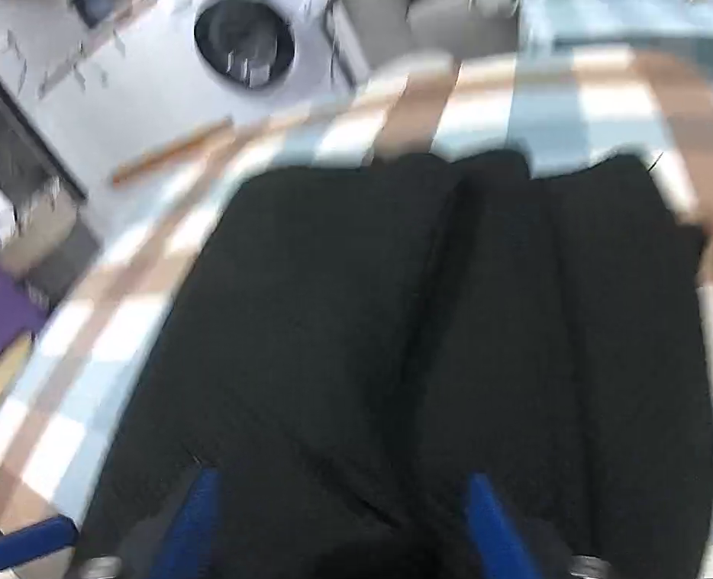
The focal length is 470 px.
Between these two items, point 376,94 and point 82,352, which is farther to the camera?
point 376,94

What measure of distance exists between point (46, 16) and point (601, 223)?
4.05 m

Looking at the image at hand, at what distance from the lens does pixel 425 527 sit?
0.15 meters

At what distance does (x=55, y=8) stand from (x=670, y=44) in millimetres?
3923

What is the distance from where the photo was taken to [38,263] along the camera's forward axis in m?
1.48

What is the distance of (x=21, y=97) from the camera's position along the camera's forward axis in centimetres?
260.3

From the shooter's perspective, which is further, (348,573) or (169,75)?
(169,75)

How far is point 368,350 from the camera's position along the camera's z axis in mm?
214

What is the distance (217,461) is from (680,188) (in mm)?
324

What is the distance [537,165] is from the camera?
1.068 ft

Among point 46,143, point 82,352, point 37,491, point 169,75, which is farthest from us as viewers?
point 46,143

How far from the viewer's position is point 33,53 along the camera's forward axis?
2.58 meters

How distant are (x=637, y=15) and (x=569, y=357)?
3.563 feet

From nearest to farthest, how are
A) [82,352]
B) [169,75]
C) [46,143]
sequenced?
[82,352]
[169,75]
[46,143]

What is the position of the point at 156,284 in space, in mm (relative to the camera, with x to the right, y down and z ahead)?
(-183, -9, 406)

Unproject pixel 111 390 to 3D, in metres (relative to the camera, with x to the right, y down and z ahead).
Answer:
(-0.185, 0.072, 0.314)

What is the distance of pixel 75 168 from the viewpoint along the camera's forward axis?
10.127 feet

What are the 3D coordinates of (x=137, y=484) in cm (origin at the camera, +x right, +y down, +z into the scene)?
(-11.2, 9.6, 20.4)

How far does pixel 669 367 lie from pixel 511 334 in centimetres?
7.3

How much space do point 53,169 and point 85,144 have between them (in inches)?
13.14

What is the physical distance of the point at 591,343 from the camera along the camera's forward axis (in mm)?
183

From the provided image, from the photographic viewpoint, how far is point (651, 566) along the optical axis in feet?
0.38

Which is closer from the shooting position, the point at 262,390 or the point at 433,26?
the point at 262,390
